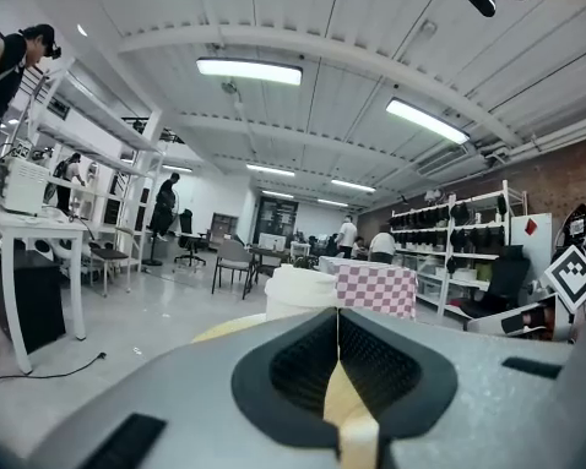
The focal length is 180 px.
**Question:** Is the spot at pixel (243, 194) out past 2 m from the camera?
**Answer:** Yep.

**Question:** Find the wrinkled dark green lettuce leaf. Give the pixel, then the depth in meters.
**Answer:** Wrinkled dark green lettuce leaf not visible.

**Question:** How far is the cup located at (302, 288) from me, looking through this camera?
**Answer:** Approx. 0.19 m.

